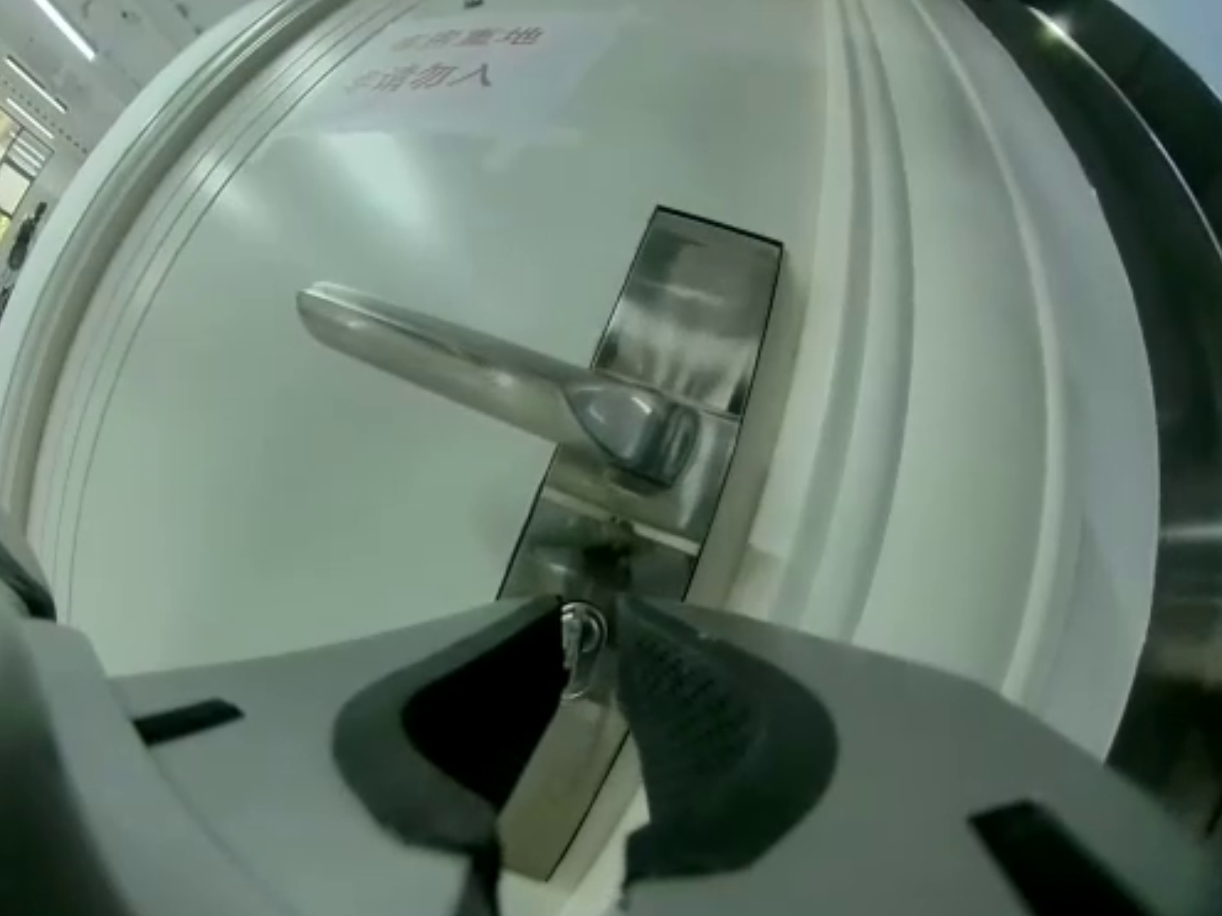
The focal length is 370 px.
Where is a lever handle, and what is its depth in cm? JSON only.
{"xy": [625, 425], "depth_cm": 9.4}
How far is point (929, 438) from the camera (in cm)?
10.5
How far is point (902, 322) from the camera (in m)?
0.121
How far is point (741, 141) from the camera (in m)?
0.194
